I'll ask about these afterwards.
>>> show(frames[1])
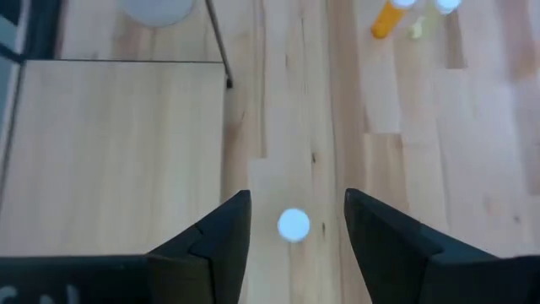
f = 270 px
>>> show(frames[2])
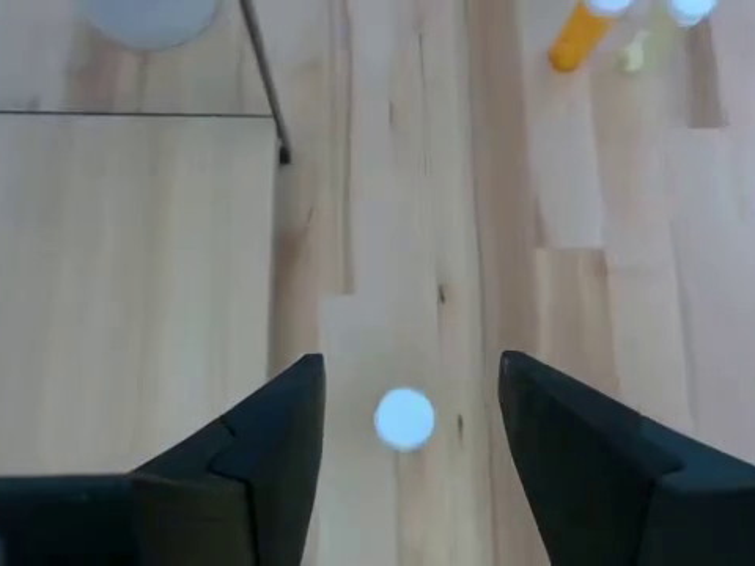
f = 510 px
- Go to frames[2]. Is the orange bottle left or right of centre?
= right
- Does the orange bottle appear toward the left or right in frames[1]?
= right
